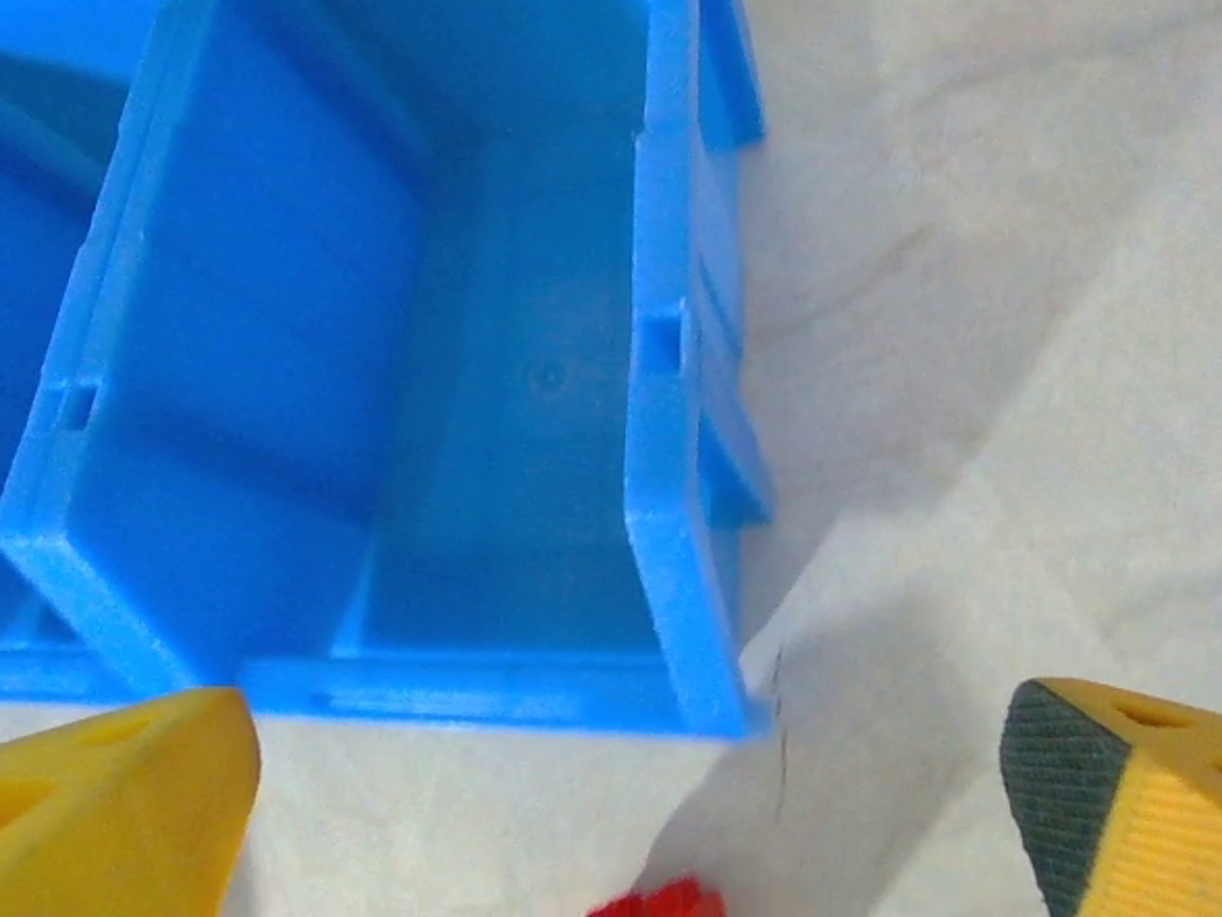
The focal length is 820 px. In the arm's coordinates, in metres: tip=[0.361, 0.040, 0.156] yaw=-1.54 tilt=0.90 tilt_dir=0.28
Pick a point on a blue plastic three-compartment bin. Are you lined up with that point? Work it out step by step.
Blue plastic three-compartment bin: at (389, 439)
Going straight down, the gripper lands at: (788, 754)
Offset right in the picture: about -0.133 m
Offset up in the picture: about 0.106 m
Picture right, in the arm's axes = (cos(yaw), sin(yaw)) = (cos(-1.54), sin(-1.54)) = (0.031, -1.000)
Picture up, in the arm's axes = (-sin(yaw), cos(yaw)) = (1.000, 0.031)
Move = offset right * picture right + offset up * picture up = -0.133 * (0.031, -1.000) + 0.106 * (1.000, 0.031) = (0.102, 0.136) m
Goal = tip + move = (0.361, 0.040) + (0.102, 0.136) = (0.463, 0.176) m
Distance to move = sqrt(0.102^2 + 0.136^2) = 0.170 m
Lined up (within 0.02 m)? 0.170 >= 0.02, so no
